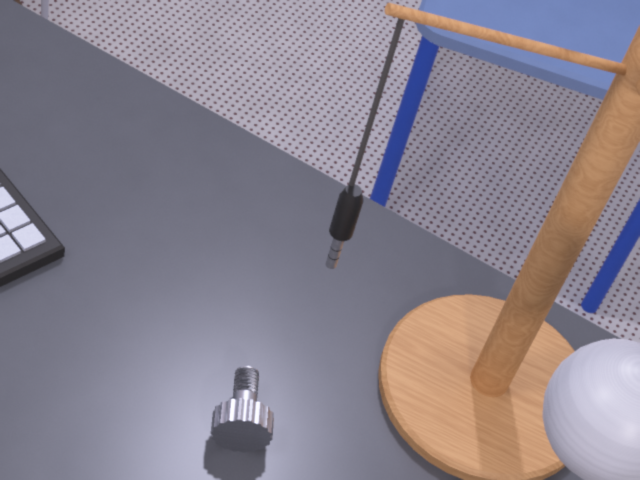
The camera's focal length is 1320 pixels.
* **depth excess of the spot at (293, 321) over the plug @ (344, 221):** 203 millimetres
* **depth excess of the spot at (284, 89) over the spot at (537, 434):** 1478 millimetres
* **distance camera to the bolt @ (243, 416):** 804 millimetres
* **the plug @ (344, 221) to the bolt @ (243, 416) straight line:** 168 millimetres
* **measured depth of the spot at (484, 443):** 851 millimetres
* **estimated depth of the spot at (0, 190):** 906 millimetres
